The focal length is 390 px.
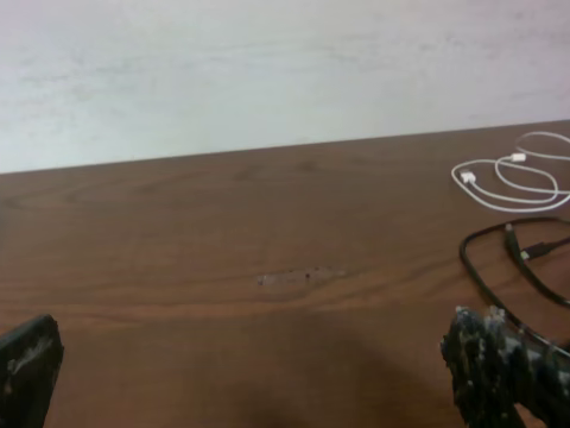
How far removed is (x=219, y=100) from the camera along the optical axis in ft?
1.88

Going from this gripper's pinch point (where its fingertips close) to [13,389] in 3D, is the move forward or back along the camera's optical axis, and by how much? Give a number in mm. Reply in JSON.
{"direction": "back", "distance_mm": 23}

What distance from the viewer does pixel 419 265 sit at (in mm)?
368

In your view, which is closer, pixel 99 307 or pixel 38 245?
pixel 99 307

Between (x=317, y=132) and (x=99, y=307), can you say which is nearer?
(x=99, y=307)

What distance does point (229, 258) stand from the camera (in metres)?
0.38

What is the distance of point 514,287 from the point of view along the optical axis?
1.122ft

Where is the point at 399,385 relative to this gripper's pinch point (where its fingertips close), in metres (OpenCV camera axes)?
(0.086, 0.080, 0.171)

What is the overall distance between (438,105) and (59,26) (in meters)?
0.56

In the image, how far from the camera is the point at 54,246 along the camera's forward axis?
406mm

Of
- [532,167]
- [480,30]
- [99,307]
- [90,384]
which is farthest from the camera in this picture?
[480,30]

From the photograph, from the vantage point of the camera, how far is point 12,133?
0.56m

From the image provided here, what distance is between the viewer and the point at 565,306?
1.061ft

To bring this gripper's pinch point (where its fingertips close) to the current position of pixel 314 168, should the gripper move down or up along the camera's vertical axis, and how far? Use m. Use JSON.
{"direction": "up", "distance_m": 0.098}

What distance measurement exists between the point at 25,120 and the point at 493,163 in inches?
26.63

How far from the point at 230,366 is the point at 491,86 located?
57.0 cm

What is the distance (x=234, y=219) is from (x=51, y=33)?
1.207ft

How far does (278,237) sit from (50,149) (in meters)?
0.42

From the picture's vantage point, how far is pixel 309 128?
613 millimetres

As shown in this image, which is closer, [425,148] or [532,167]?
[532,167]

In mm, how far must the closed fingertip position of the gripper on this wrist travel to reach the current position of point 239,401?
186

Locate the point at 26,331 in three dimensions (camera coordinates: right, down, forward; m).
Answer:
(-0.056, 0.026, 0.078)

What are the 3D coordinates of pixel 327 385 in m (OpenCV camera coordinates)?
(0.028, 0.116, 0.265)

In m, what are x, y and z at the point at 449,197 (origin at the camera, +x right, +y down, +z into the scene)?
(0.189, -0.019, 0.467)

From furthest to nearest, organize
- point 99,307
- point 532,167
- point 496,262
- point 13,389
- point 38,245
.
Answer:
point 532,167, point 38,245, point 496,262, point 99,307, point 13,389

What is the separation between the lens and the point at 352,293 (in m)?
0.34

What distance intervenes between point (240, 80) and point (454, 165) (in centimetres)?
31.8
